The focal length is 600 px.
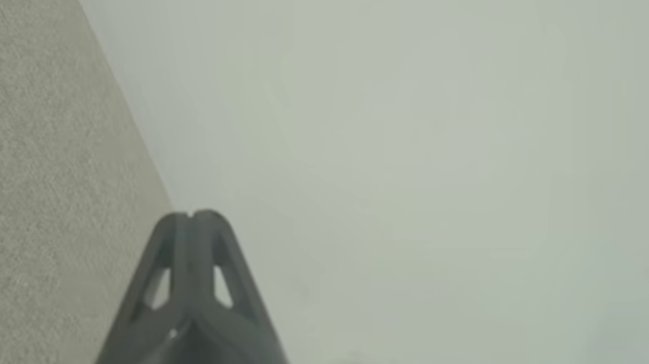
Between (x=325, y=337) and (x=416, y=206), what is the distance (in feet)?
0.85

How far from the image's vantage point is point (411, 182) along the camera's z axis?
73.2 centimetres

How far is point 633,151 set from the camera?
73.2cm

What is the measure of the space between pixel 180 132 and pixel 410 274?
36.2 centimetres

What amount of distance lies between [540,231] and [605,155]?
11.9cm

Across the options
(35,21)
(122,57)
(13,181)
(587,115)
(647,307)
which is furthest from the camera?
(647,307)

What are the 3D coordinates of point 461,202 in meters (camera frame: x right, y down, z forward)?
(0.159, 0.024, 0.756)

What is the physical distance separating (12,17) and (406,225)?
56.7 cm

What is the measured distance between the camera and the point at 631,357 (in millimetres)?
945

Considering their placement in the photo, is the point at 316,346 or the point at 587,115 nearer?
the point at 587,115

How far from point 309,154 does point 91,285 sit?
16.50 inches

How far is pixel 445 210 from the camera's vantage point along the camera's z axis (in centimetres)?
76.1

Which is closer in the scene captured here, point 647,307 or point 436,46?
point 436,46

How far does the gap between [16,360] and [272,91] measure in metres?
0.46

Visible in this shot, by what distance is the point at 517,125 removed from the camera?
27.59 inches

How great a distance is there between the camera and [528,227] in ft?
2.58

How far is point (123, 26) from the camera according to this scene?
58.6 centimetres

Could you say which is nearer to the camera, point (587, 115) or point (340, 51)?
point (340, 51)

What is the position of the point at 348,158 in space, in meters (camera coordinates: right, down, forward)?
(0.025, -0.028, 0.705)

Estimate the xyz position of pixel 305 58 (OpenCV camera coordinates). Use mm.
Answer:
(-21, -129, 629)

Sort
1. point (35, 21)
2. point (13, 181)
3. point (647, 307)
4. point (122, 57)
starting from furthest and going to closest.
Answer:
point (647, 307)
point (122, 57)
point (35, 21)
point (13, 181)

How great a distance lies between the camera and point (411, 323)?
0.88 m

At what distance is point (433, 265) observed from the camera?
813 mm
